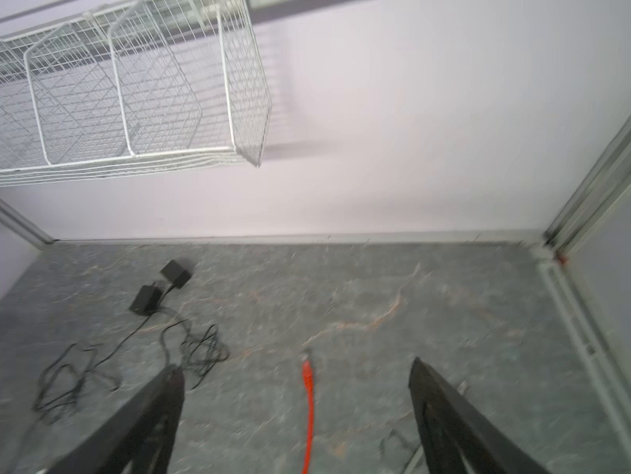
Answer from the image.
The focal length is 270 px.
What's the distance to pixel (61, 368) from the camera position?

Along the camera's viewing axis, pixel (61, 368) is 44.5cm out.

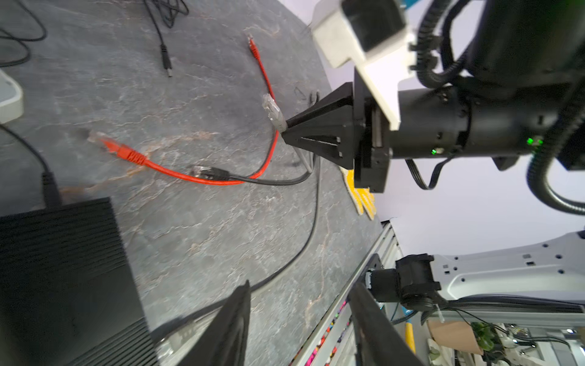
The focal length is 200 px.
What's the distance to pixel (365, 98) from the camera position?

Along the camera's viewing axis, pixel (365, 98) is 17.1cm out.

